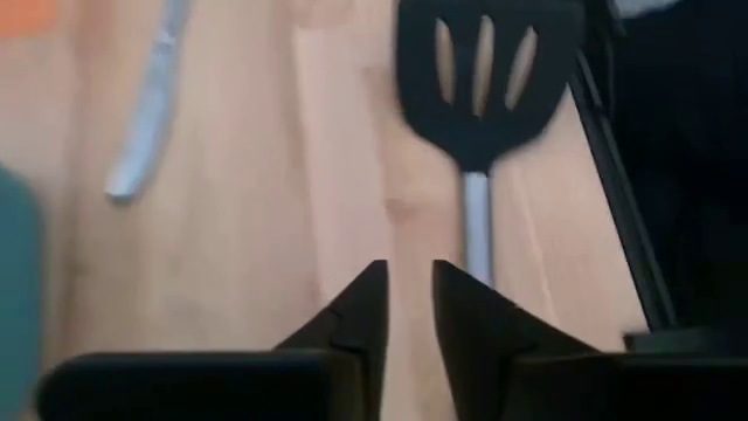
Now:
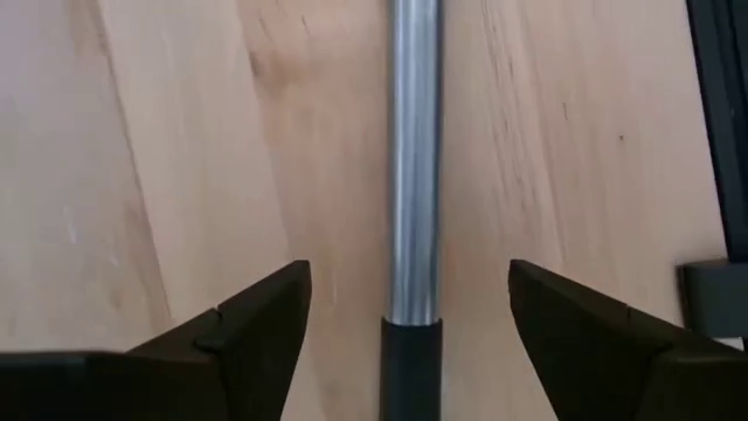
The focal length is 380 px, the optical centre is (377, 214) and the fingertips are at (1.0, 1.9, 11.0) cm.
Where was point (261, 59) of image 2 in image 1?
[393, 203]
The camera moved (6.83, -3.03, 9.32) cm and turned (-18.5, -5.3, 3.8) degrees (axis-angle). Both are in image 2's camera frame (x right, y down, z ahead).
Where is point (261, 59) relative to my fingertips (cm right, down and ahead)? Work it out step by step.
Match in image 1: (393, 203)
Lens distortion: small
Corrected for the turn = (393, 203) rotated by (18.5, 5.3, -3.8) degrees = (426, 71)
Parallax in x = 426 - 261 = 165 px
Pixels from centre = 426 - 377 = 49 px
Depth = (focal length × move right - pixels from centre × move ahead) / parallax = (380 × 6.83 - 49 × 9.32) / 165 = (2595.4 - 456.68) / 165 = 2138.72 / 165 = 13.0 cm
Right of the camera = (x - centre x) × depth / focal length = (261 - 377) × 13.0 / 380 = -4.0 cm
Down from the camera = (y - centre y) × depth / focal length = (59 - 214) × 13.0 / 380 = -5.3 cm
From the fingertips = (right, down, depth) - fingertips = (-4.0, -5.3, 13.0) - (1.0, 1.9, 11.0) = (-5.0, -7.2, 2.0) cm
Between the fingers? no
